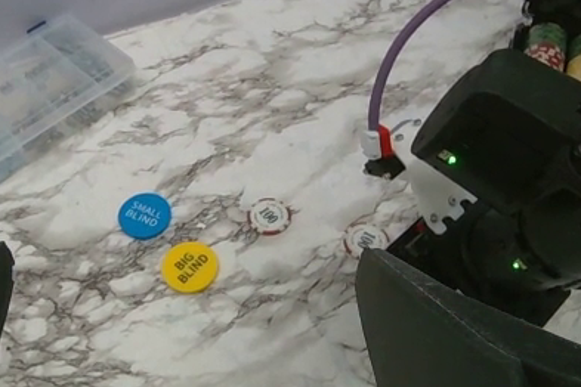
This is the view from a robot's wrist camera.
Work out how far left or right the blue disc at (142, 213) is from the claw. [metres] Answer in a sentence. Lining my fingers up with the blue disc at (142, 213) takes a sideways move of 0.055 m to the left.
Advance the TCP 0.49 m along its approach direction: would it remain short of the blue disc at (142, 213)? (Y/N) N
